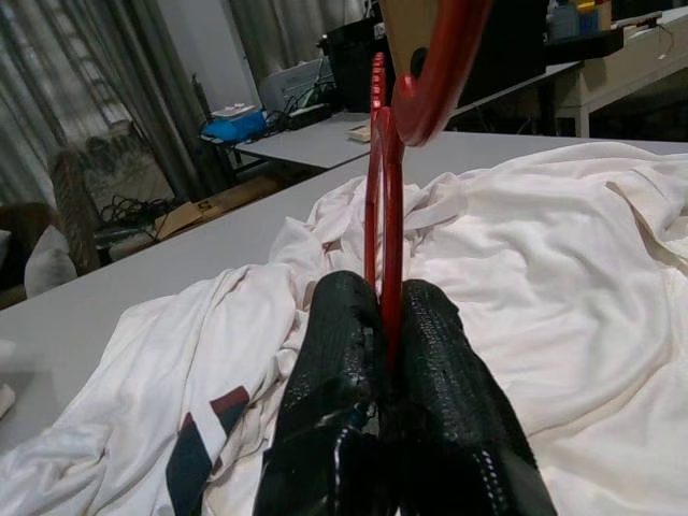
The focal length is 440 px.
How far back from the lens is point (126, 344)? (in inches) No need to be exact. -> 15 inches
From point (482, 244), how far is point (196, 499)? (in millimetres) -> 270 millimetres
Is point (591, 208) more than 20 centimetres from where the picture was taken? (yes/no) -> Yes
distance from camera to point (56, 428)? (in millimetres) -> 269 millimetres
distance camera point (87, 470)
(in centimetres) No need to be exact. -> 23 centimetres
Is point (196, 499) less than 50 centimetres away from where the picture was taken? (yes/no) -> Yes
